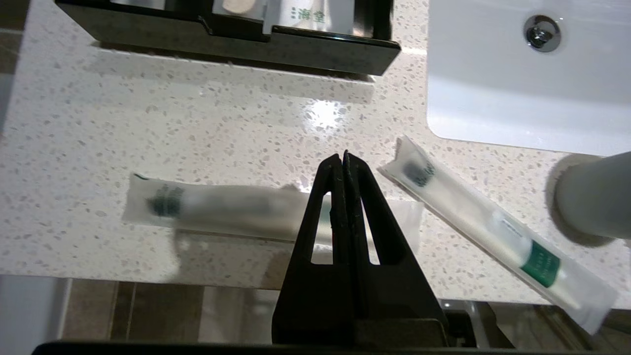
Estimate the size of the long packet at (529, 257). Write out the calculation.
Actual size ~ 21.4 cm
Edge pixels: (395, 158), (606, 314)
Size in pixels = sqrt((606 - 395)**2 + (314 - 158)**2) = 262 px
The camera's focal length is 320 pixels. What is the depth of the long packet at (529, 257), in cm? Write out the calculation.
Depth = focal length * actual size / size in pixels = 320 * 21.4 / 262 = 26.1 cm
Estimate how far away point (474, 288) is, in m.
0.252
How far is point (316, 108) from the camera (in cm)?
25.7
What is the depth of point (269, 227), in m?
0.233
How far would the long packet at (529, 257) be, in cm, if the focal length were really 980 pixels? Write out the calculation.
Depth = focal length * actual size / size in pixels = 980 * 21.4 / 262 = 80.0 cm
